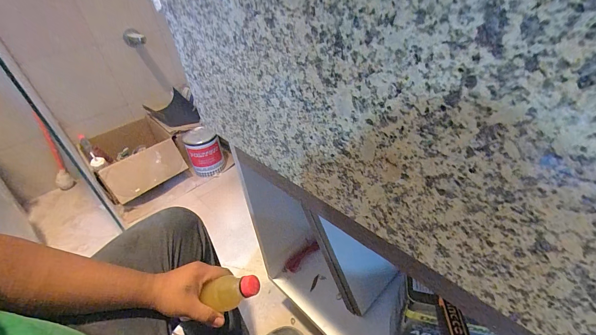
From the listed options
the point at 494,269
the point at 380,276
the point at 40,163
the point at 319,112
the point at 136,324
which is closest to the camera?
the point at 494,269

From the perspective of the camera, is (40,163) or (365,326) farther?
(40,163)

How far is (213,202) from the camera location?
1.36 metres

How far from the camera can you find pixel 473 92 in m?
0.15

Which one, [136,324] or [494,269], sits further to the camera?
[136,324]

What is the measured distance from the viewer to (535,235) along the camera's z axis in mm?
159

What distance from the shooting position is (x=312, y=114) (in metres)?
0.25

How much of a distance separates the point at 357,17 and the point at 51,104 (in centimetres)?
203.1

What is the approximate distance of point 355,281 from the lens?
66.5 centimetres

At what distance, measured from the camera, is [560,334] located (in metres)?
0.18

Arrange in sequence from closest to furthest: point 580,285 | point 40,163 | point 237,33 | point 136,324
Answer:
1. point 580,285
2. point 237,33
3. point 136,324
4. point 40,163

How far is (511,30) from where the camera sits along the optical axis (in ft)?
0.40

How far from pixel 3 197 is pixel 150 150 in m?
0.54

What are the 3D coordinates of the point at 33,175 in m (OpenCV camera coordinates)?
(-1.299, 0.038, 1.389)

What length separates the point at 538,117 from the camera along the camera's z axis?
0.430ft

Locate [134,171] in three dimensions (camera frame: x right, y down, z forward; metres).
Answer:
(-0.773, 0.021, 1.334)

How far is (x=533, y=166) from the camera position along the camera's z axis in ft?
0.47

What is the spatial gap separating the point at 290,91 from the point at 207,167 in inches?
52.25

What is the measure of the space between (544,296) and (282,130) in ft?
0.80

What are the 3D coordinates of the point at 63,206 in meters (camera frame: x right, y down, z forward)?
(-1.217, 0.204, 1.468)

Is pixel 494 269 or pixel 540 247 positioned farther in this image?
pixel 494 269

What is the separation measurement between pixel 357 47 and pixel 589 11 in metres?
0.11

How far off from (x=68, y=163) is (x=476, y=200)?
1.76m
